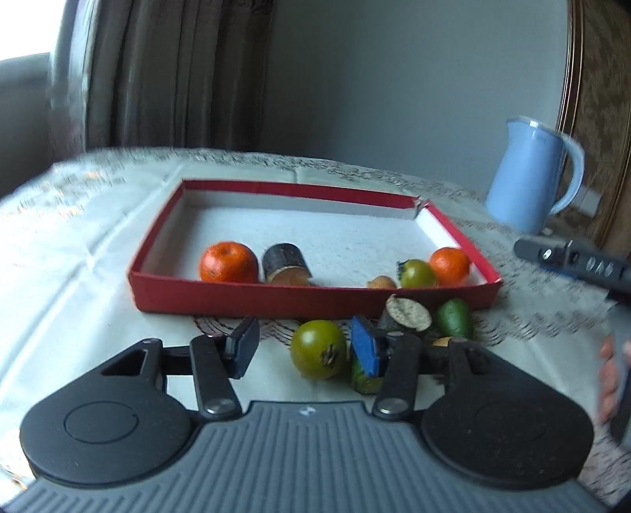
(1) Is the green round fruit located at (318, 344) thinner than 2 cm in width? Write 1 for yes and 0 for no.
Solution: 0
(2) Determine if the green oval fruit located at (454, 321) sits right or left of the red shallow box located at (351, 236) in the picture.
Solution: right
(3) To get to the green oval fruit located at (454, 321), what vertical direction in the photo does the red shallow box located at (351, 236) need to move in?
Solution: down
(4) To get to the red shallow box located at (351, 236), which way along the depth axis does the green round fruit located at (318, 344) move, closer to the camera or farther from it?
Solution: farther
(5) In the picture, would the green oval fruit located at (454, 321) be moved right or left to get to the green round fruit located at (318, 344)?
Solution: left
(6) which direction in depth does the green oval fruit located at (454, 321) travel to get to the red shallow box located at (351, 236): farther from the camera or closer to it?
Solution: farther
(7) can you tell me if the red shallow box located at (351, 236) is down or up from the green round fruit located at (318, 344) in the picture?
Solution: up
